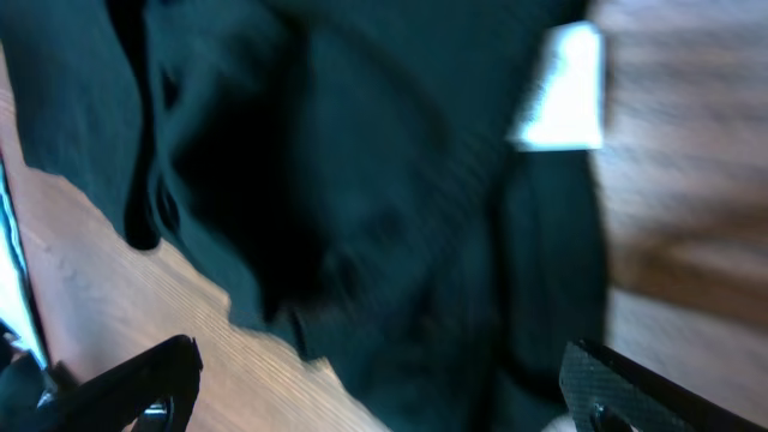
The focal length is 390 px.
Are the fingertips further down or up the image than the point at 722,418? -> up
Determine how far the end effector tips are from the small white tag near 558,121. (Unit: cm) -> 7.4 cm
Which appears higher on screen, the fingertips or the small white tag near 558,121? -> the small white tag near 558,121
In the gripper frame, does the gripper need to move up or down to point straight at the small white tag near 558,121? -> up
